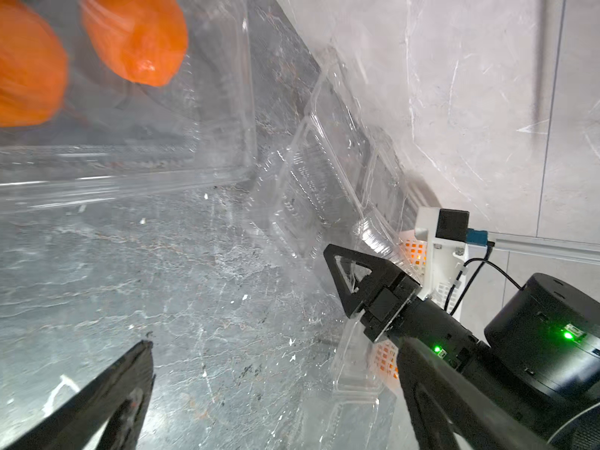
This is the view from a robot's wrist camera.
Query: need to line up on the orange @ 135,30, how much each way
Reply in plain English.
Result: The gripper is lined up with the orange @ 135,30 once it moves 8.3 cm left and 11.2 cm up.
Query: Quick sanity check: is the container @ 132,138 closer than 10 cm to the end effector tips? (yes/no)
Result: No
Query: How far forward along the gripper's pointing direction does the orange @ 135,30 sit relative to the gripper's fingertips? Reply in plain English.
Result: The approach-axis offset between the TCP and the orange @ 135,30 is 11.4 cm.
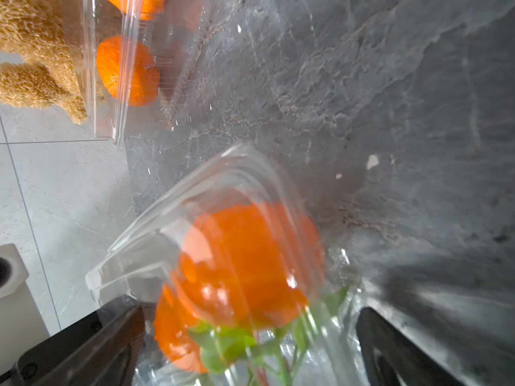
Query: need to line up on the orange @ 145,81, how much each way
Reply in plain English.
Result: The gripper is lined up with the orange @ 145,81 once it moves 11.4 cm left and 8.5 cm up.
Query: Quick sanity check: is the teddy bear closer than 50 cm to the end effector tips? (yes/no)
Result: Yes
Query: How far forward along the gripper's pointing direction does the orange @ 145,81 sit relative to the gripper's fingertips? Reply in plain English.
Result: The approach-axis offset between the TCP and the orange @ 145,81 is 18.6 cm.
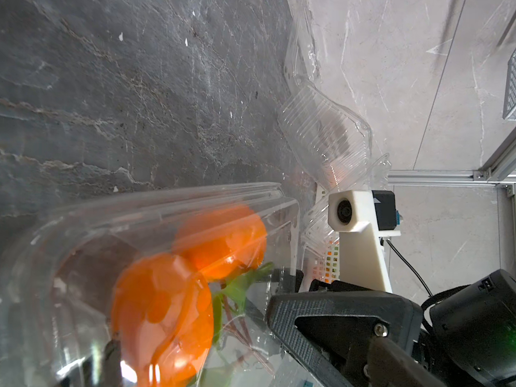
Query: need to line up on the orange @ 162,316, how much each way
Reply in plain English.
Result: The gripper is lined up with the orange @ 162,316 once it moves 3.6 cm left and 0.3 cm up.
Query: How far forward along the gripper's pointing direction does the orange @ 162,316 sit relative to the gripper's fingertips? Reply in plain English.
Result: The approach-axis offset between the TCP and the orange @ 162,316 is 1.6 cm.
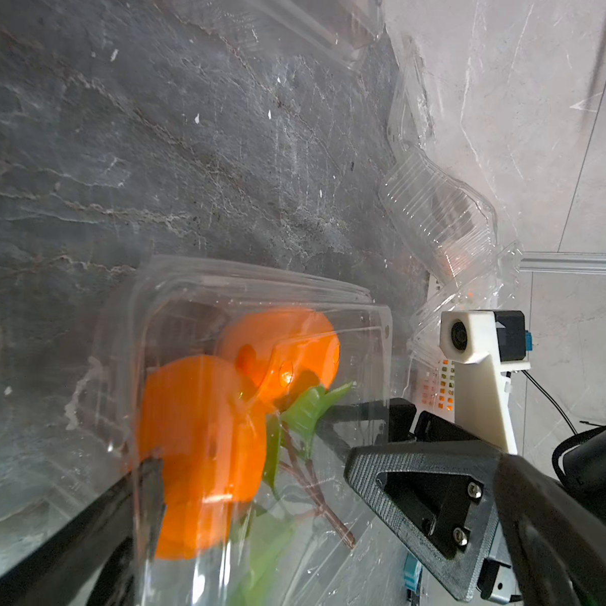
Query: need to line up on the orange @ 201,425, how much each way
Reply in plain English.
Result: The gripper is lined up with the orange @ 201,425 once it moves 4.3 cm left and 0.1 cm up.
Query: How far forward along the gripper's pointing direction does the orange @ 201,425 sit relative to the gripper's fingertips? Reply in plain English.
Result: The approach-axis offset between the TCP and the orange @ 201,425 is 1.8 cm.
